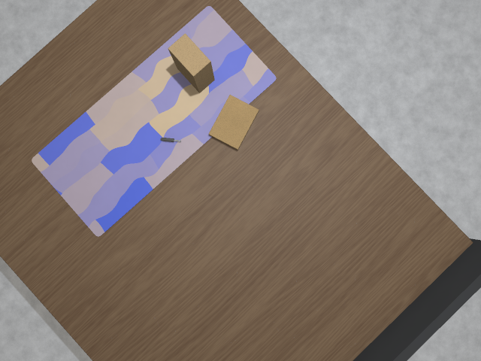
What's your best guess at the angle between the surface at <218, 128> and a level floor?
0°
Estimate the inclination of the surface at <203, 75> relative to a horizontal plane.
90°
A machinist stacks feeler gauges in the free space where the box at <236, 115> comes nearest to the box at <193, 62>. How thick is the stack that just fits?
2 inches
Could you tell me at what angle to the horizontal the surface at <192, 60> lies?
0°
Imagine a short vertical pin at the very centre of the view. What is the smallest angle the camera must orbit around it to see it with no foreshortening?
86°
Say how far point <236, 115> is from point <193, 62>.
7 inches
